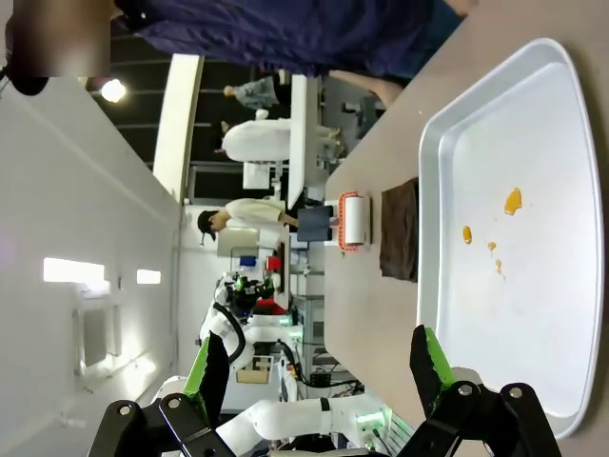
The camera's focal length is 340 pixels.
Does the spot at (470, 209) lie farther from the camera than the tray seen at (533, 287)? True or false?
True
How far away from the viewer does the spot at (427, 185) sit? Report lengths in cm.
About 47.7cm
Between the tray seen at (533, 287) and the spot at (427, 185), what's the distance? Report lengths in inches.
About 9.2in
